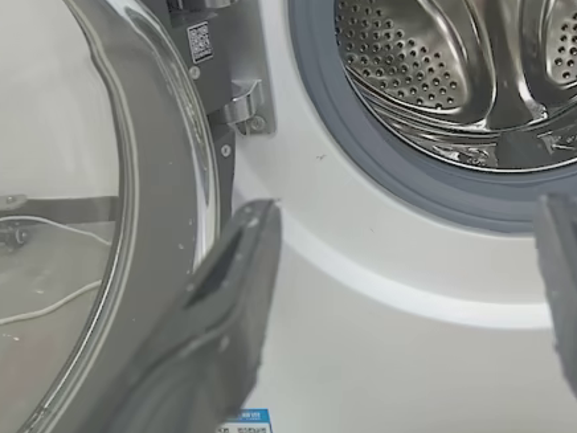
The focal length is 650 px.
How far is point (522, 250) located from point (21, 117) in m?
0.36

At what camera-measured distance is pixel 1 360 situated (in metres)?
0.34

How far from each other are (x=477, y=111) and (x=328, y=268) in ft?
1.37

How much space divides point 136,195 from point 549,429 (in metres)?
0.43

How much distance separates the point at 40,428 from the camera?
35.5 cm

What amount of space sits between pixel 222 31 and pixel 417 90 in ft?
1.50

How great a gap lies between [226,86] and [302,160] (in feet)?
0.30

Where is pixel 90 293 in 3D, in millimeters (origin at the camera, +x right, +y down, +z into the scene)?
(-98, 38, 359)

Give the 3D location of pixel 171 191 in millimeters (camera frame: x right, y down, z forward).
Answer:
(-57, -13, 343)

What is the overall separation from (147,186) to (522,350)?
344 millimetres

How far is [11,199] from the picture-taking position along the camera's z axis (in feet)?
1.05

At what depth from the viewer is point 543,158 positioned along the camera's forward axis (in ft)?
1.66

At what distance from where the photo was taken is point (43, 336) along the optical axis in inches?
13.77

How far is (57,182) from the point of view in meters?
0.33

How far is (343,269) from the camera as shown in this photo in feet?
1.73

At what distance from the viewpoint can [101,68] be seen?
308mm

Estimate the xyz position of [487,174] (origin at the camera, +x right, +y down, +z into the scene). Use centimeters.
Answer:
(16.0, -3.4, 51.2)

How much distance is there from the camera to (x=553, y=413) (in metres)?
0.56
